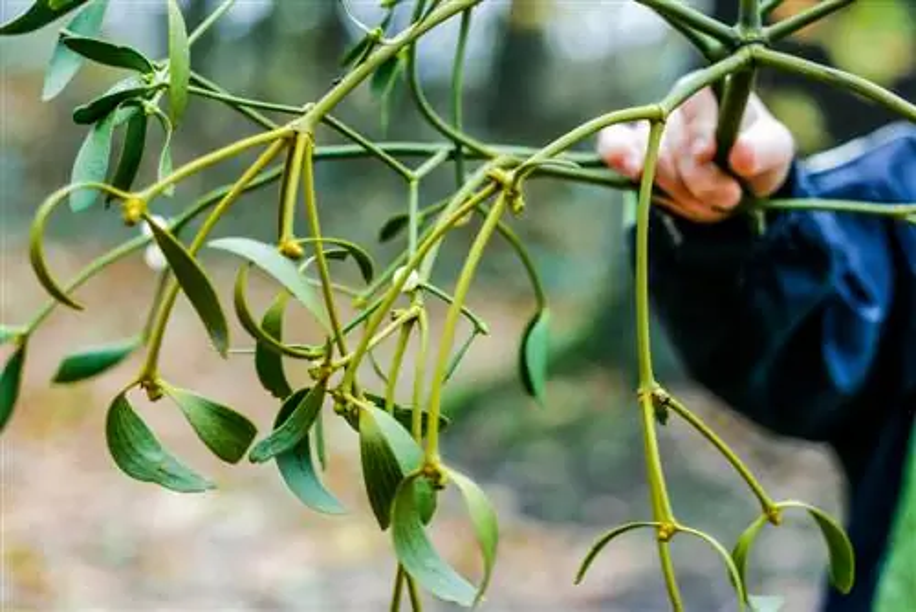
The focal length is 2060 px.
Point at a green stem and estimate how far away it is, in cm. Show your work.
Location: (453, 327)
Edge pixels: (425, 462), (502, 195)
Span in pixels = √((502 − 425)² + (462 − 195)²) = 278 px
True span ≈ 8.3 cm
Distance = focal length × true span / span in pixels = 2060 × 8.3 / 278 = 61.5 cm
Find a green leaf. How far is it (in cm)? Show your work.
Location: (195, 286)
Edge pixels: (151, 220), (228, 350)
Span in pixels = √((228 − 151)² + (350 − 220)²) = 151 px
True span ≈ 4.2 cm
Distance = focal length × true span / span in pixels = 2060 × 4.2 / 151 = 57.3 cm
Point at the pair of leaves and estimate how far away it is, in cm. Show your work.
Location: (160, 460)
Edge pixels: (109, 446), (255, 433)
Span in pixels = √((255 − 109)² + (446 − 433)²) = 147 px
True span ≈ 4.7 cm
Distance = focal length × true span / span in pixels = 2060 × 4.7 / 147 = 65.9 cm
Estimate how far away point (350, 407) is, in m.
0.63
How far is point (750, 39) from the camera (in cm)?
76.8
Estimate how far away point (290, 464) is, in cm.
64.8
